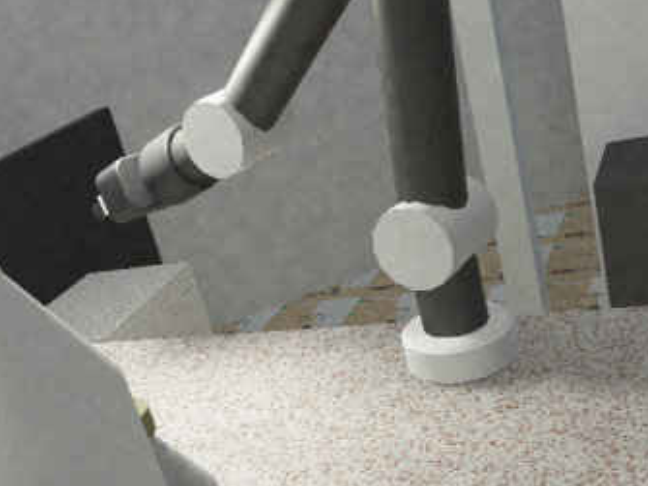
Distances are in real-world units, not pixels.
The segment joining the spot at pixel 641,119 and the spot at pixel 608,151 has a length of 10 cm.
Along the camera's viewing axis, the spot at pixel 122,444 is 31 cm out.
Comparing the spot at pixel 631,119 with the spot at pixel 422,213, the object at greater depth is the spot at pixel 631,119.
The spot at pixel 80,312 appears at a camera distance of 185 cm.
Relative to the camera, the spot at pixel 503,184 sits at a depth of 226 cm.
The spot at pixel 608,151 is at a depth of 198 cm.
